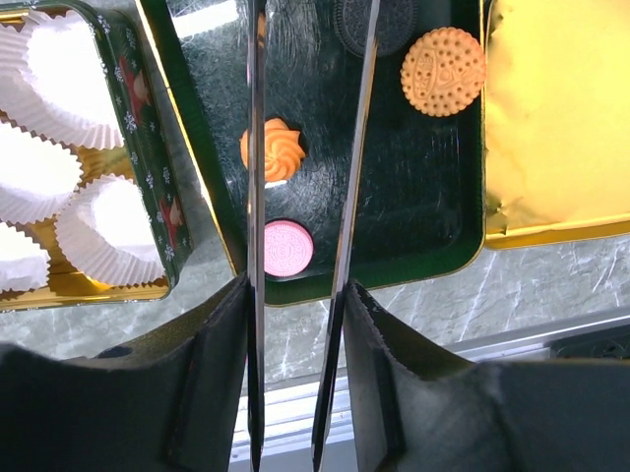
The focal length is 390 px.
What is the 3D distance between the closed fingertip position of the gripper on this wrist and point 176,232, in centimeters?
14.2

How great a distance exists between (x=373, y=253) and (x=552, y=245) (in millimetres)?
145

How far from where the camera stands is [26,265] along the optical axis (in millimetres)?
273

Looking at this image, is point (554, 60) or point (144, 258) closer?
point (554, 60)

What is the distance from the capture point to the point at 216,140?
0.255 m

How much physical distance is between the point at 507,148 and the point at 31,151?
30.7 centimetres

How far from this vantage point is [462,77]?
21.8 centimetres

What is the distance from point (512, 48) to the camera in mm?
236

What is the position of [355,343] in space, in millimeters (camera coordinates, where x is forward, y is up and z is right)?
(98, -27, 11)

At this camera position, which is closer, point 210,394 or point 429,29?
point 210,394

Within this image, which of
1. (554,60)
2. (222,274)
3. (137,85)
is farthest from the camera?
(222,274)

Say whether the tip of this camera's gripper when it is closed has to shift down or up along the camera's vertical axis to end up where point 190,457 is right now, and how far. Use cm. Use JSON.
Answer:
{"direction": "down", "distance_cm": 2.7}

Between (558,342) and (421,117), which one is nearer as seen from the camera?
(421,117)

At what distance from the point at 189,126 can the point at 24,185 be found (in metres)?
0.112

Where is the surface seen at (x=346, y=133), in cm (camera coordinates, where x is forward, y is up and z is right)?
(25.6, 7.0, 2.1)

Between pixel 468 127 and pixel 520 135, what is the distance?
1.63 inches

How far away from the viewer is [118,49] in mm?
199

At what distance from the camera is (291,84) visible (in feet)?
0.792

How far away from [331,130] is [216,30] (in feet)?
0.300

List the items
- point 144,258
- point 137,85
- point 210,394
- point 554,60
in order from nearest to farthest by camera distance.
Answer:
point 210,394 → point 137,85 → point 554,60 → point 144,258

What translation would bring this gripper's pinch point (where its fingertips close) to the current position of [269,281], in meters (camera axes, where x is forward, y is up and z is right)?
(0.154, -0.016, -0.029)

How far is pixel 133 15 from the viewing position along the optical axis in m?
0.224

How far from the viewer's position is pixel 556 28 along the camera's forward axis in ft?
0.760

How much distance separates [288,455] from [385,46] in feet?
1.309

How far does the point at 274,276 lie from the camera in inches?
11.87

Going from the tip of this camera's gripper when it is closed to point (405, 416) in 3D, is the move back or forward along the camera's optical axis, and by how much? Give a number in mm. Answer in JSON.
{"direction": "back", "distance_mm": 95}

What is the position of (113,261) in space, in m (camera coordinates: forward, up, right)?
(0.280, -0.017, -0.146)
